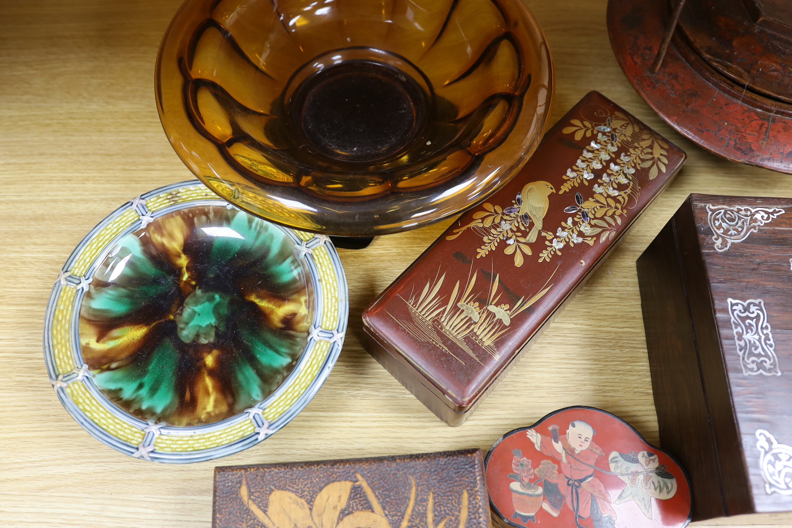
**Question:** Any idea how wide the rosewood box at x=517, y=258 is?
1. 7 centimeters 2. 5 centimeters 3. 14 centimeters 4. 10 centimeters
**Answer:** 4. 10 centimeters

